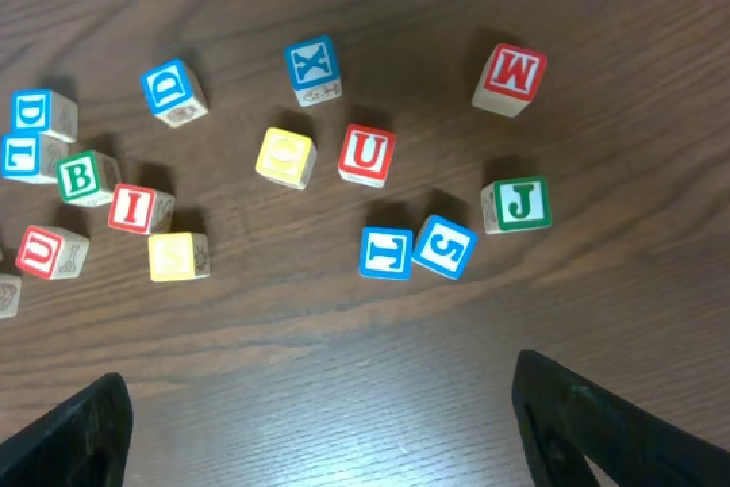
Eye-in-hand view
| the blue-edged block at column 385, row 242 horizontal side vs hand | right |
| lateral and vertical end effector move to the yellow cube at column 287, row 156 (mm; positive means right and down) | -14, -5 |
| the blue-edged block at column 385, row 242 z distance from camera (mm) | 266 |
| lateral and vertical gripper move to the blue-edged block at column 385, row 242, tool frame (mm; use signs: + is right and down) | 46, 40 |
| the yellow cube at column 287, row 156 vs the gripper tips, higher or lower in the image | higher |
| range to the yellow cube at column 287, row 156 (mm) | 277 |
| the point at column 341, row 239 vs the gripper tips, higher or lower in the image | higher |
